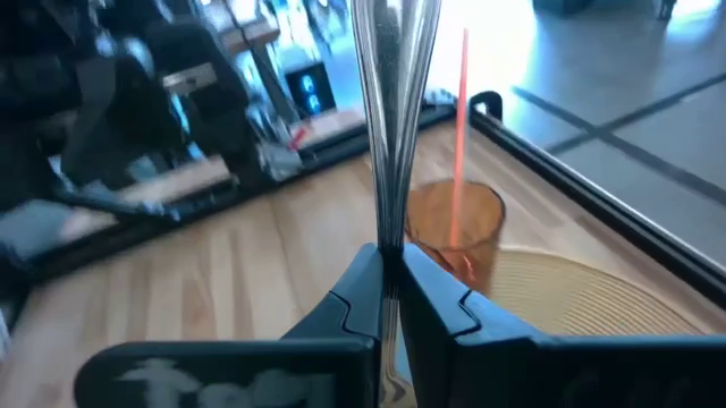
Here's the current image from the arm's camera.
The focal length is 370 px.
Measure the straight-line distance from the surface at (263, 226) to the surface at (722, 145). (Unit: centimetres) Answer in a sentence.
Measured in 3D, the distance from the surface at (263, 226) to the surface at (722, 145) is 197.3 cm.
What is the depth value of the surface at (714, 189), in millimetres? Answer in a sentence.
Looking through the camera, the surface at (714, 189) is about 1393 mm away.
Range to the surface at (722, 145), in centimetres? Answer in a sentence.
The surface at (722, 145) lies at roughly 154.9 cm from the camera.
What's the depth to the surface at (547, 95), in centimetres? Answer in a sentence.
Relative to the camera, the surface at (547, 95) sits at a depth of 213.8 cm.
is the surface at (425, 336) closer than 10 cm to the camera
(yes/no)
yes
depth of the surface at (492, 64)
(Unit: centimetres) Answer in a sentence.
The estimated depth of the surface at (492, 64) from the camera is 260.1 cm.
